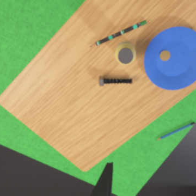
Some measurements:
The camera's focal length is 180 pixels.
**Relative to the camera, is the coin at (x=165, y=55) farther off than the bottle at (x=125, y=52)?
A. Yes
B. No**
A

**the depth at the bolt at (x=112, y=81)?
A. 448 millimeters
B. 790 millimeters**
A

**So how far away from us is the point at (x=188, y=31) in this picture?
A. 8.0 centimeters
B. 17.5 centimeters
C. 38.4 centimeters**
C

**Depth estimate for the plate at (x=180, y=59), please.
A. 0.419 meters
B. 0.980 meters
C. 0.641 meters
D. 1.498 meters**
A

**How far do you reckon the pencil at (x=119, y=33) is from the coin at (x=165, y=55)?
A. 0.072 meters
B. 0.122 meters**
B

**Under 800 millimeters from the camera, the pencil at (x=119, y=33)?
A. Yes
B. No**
A

